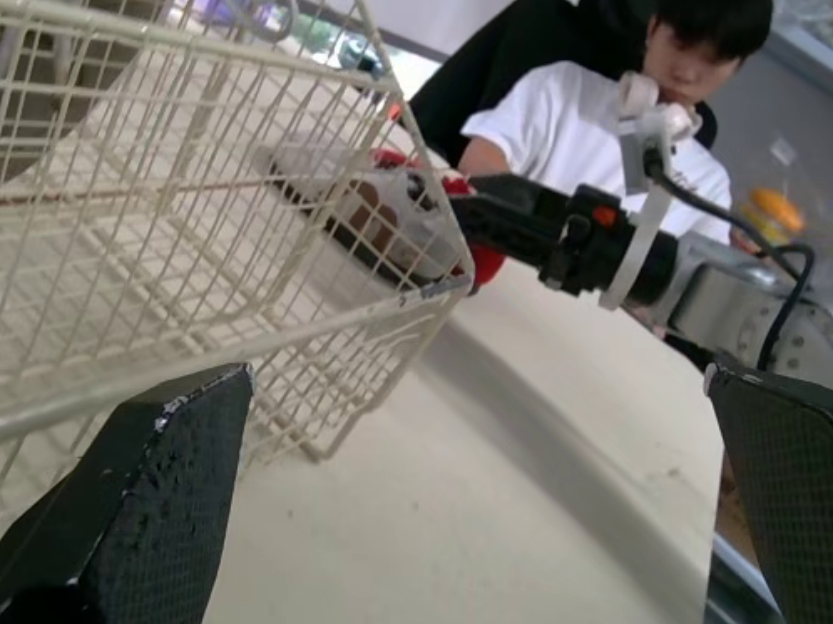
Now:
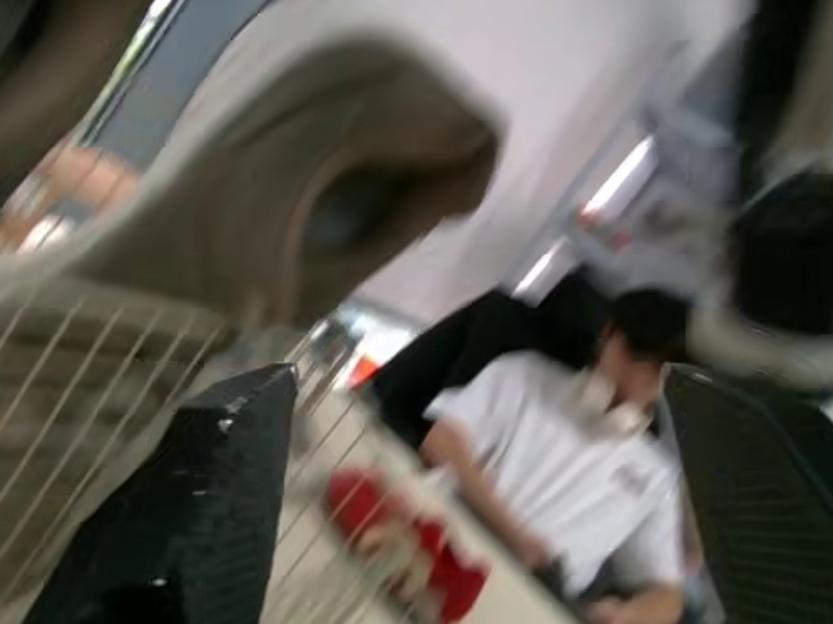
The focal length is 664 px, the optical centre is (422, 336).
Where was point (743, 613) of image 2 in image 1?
on the gripper
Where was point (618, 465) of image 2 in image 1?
hidden
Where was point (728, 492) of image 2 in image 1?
on the gripper
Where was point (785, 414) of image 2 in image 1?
on the gripper
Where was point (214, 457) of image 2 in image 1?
on the gripper
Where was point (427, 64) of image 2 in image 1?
out of view
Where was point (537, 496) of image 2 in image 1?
hidden
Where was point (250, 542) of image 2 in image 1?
on the gripper
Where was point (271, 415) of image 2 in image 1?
on the gripper
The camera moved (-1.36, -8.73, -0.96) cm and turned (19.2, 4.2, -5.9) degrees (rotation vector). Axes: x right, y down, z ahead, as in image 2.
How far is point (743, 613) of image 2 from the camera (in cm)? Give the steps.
Match in image 1: it moves with the camera, so can't triangulate
Depth ≈ 7.7 cm
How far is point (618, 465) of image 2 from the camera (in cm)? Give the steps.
Match in image 1: hidden, so can't triangulate
Depth ≈ 121.0 cm
